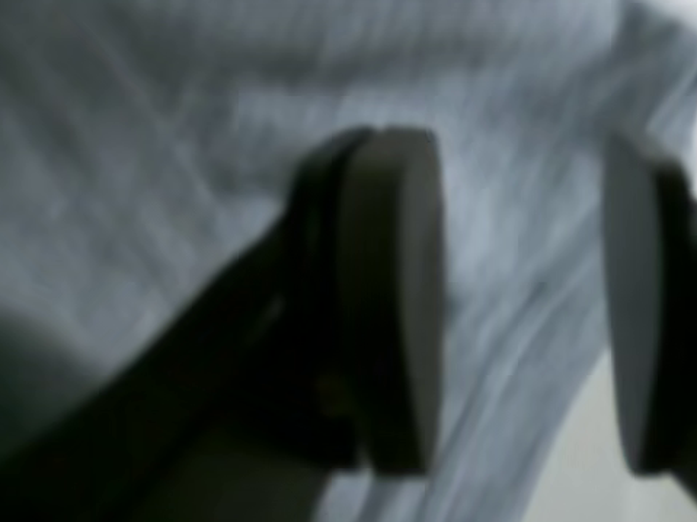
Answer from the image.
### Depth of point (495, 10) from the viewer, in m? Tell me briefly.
Somewhere near 0.213 m.

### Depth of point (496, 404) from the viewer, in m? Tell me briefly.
Somewhere near 0.213 m.

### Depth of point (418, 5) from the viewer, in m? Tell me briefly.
Somewhere near 0.210 m.

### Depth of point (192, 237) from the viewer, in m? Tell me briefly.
Somewhere near 0.203 m.

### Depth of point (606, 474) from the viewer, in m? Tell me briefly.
Somewhere near 0.228 m.

